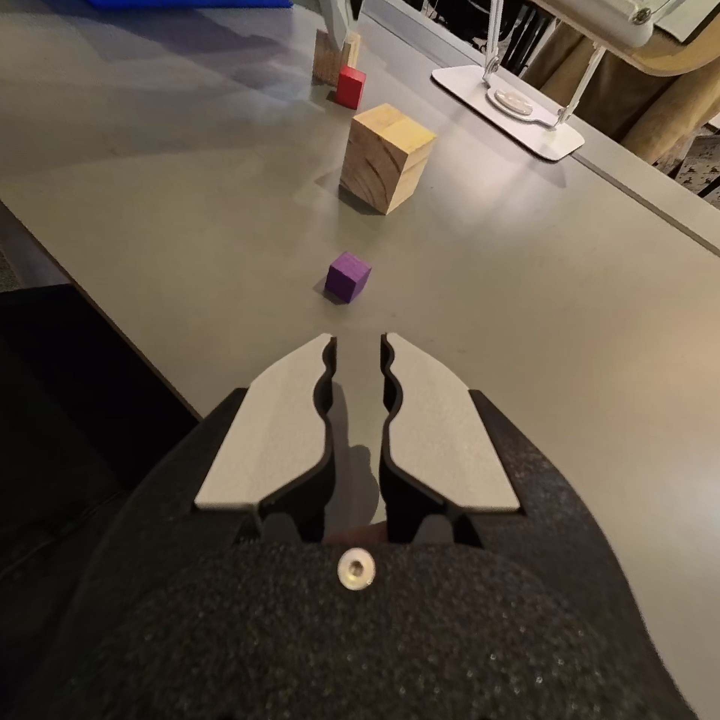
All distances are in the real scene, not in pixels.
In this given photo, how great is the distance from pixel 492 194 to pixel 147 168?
314mm

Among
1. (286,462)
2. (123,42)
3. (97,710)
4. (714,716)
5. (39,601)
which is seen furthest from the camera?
(123,42)

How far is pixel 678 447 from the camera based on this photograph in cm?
21.5

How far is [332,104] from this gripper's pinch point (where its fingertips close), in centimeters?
32.2

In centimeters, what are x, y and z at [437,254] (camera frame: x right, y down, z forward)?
(6.4, -8.7, 25.0)

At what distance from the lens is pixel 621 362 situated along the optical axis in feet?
0.803

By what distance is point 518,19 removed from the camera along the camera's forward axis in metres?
1.910

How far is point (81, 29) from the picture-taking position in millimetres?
269

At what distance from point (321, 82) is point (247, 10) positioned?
167 millimetres

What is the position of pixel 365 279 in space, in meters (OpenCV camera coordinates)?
(0.003, -0.053, 0.198)

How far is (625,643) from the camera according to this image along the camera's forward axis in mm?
45

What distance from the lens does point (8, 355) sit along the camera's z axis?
0.249 metres

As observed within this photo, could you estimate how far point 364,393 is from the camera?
17.3 centimetres

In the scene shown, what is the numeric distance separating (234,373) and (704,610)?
281 mm

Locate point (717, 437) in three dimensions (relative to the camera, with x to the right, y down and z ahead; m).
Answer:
(0.272, 0.059, 0.230)

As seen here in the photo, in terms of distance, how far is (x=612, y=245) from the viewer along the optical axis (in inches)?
13.26

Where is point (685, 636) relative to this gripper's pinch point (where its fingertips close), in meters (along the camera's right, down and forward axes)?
(0.166, 0.150, 0.010)

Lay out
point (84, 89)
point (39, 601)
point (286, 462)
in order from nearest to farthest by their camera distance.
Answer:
point (286, 462)
point (39, 601)
point (84, 89)

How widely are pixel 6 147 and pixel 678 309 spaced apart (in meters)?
0.565

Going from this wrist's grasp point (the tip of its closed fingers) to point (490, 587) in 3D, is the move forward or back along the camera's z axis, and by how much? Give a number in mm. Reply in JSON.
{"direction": "back", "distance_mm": 96}

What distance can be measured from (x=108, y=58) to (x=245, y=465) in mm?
389

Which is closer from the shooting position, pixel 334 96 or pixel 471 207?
pixel 471 207

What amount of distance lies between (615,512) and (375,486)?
0.481ft

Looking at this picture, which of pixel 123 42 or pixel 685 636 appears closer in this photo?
pixel 685 636

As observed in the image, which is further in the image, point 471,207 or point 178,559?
point 471,207

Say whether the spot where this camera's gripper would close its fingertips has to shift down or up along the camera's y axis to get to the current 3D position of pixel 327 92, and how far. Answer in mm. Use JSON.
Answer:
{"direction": "up", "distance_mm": 288}

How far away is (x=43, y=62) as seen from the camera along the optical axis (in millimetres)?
235
